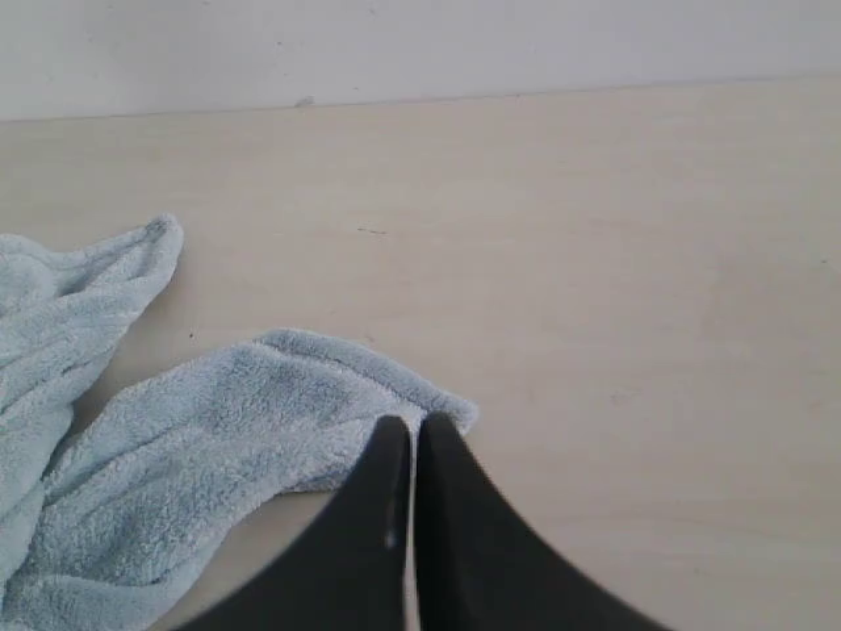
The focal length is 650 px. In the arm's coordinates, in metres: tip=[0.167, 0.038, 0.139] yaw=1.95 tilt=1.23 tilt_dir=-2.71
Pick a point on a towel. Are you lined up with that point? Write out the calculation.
Towel: pixel (297, 414)
Where the gripper would land, going straight down: below the image
Offset right in the image: about -0.077 m
Offset up in the image: about 0.133 m
Image right, in the arm's axes = (cos(yaw), sin(yaw)) = (cos(1.95), sin(1.95)) = (-0.370, 0.929)
Image up, in the arm's axes = (-sin(yaw), cos(yaw)) = (-0.929, -0.370)
Move = offset right * image right + offset up * image up = -0.077 * (-0.370, 0.929) + 0.133 * (-0.929, -0.370) = (-0.095, -0.121) m
Target = tip + move = (0.167, 0.038) + (-0.095, -0.121) = (0.072, -0.083) m
Distance to move = sqrt((-0.095)^2 + (-0.121)^2) = 0.154 m
Lined up (within 0.02 m)? 0.154 >= 0.02, so no
